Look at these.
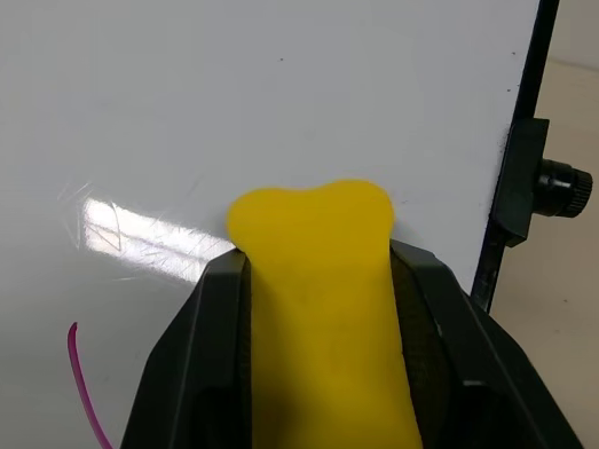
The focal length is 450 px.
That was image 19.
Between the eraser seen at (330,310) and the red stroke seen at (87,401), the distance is 0.071 m.
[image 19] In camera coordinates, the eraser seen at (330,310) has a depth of 0.092 m.
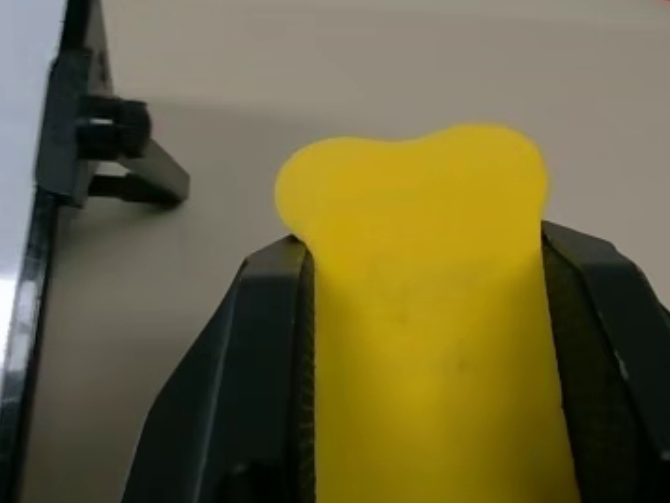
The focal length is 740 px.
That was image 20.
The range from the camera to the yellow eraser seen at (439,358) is 0.089 m.
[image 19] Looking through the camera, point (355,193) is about 0.103 m away.
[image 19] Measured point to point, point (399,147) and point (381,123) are 0.009 m apart.
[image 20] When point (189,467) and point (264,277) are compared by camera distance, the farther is point (264,277).
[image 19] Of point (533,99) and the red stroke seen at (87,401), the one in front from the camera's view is the red stroke seen at (87,401).
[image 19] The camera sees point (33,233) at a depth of 0.133 m.
